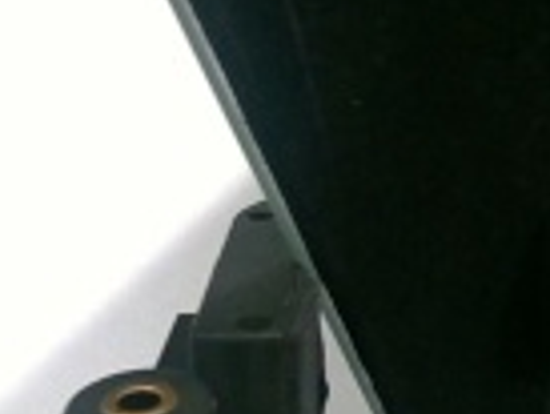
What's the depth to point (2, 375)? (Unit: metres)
0.189 m
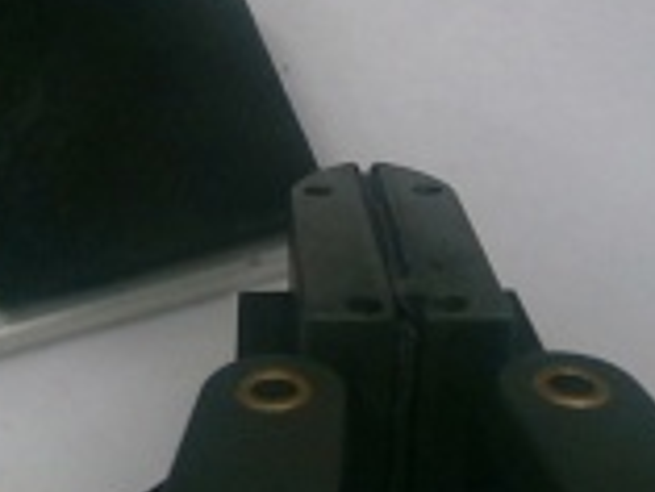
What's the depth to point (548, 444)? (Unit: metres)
0.065 m
